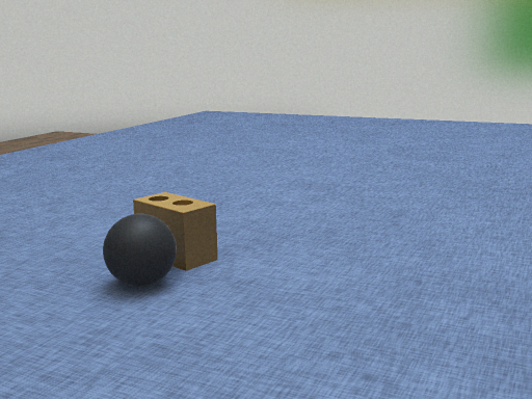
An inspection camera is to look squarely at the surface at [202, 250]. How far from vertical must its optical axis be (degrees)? 90 degrees
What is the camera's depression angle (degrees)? 14 degrees
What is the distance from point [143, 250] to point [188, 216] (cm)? 6 cm
